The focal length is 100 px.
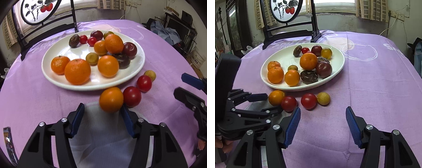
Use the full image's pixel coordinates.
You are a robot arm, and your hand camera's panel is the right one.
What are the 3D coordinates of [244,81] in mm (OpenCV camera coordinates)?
(-277, -10, 284)

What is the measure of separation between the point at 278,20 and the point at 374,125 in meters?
0.670

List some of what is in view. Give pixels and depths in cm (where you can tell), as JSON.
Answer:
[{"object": "white plate", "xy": [338, 70], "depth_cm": 21.5}, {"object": "black stand", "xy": [285, 1]}, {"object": "small yellowish fruit", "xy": [323, 98], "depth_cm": 17.7}]

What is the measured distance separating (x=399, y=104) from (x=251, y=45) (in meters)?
1.897

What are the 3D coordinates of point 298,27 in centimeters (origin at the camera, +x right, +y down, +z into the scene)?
(-26.3, -70.7, 104.0)

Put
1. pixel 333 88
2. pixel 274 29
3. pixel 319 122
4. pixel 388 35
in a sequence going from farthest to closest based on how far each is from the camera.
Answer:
pixel 388 35, pixel 274 29, pixel 333 88, pixel 319 122

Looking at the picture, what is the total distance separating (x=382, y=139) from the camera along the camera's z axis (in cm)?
5.9

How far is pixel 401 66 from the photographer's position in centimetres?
24.2

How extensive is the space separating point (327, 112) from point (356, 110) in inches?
2.20

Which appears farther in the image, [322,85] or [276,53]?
[276,53]

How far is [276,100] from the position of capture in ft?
0.582

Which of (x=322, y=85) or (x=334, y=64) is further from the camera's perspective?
(x=334, y=64)

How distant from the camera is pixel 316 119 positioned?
0.549 ft

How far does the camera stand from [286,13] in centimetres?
40.6

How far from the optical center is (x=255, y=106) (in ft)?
0.656

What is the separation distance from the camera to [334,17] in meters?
0.863

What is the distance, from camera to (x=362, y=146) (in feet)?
0.199

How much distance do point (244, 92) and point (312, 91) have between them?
0.517ft
